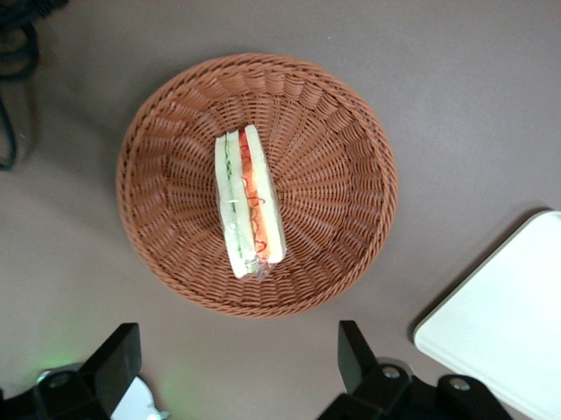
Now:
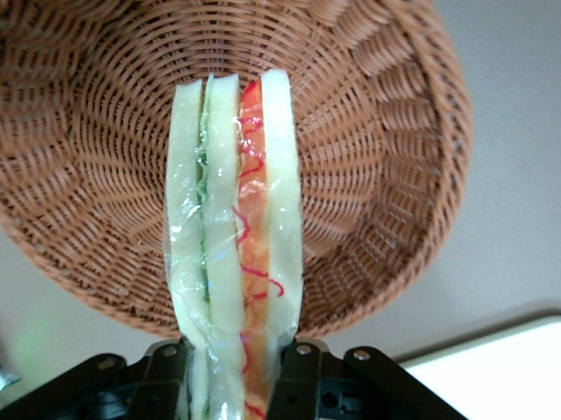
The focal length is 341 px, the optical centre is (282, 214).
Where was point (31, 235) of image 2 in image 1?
[164, 267]
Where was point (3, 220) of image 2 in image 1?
[149, 261]
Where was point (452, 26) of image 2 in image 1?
[346, 67]
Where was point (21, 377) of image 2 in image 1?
[171, 412]
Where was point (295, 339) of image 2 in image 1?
on the gripper
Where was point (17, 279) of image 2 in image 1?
[155, 322]
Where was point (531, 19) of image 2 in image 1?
[385, 48]
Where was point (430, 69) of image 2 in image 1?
[334, 93]
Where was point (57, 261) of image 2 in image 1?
[180, 282]
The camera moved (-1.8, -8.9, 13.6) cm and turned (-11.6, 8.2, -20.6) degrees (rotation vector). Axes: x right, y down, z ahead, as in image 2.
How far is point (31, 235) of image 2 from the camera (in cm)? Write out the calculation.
Match in image 1: (164, 267)
Lens distortion: small
Without the rotation = (164, 267) rotated by (11.6, -8.2, 20.6) degrees = (107, 143)
Disparity in y = 143 − 235 = -92 px
Pixels from centre = 143 − 214 = -71 px
Depth = (focal length × move down − pixels from centre × move ahead) ÷ disparity = (341 × (-8.9) − (-71) × 13.6) ÷ (-92) = (-3034.9 − (-965.6)) ÷ (-92) = -2069.3 ÷ (-92) = 22.5 cm
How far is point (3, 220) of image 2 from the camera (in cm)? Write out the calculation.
Match in image 1: (149, 261)
Lens distortion: small
Without the rotation = (149, 261) rotated by (11.6, -8.2, 20.6) degrees = (93, 131)
Disparity in x = 93 − 3 = 90 px
Pixels from centre = 93 − 282 = -189 px
Depth = (focal length × move right − pixels from centre × move ahead) ÷ disparity = (341 × (-1.8) − (-189) × 13.6) ÷ 90 = (-613.8 − (-2570.4)) ÷ 90 = 1956.6 ÷ 90 = 21.7 cm
